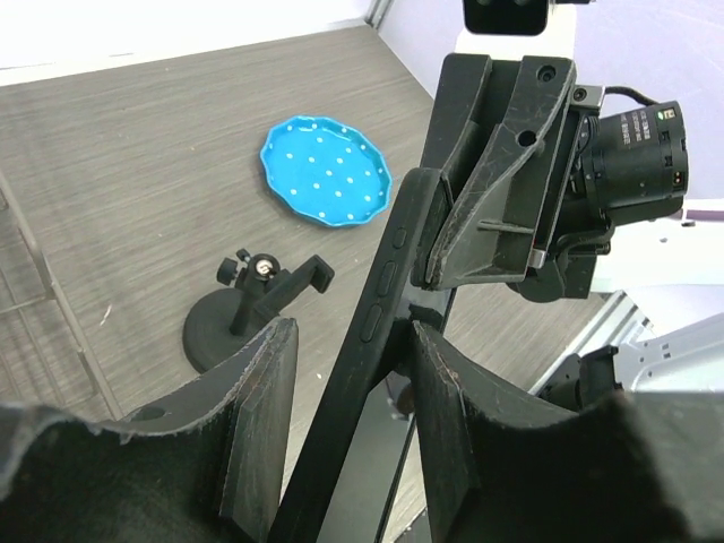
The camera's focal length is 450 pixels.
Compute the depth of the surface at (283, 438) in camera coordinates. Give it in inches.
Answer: 4.9 inches
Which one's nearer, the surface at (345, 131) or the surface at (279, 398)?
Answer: The surface at (279, 398)
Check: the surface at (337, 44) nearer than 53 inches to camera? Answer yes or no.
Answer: Yes
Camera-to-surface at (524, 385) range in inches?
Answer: 24.8 inches
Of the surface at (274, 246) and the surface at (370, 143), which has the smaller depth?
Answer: The surface at (274, 246)
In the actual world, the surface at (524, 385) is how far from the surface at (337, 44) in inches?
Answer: 26.6 inches
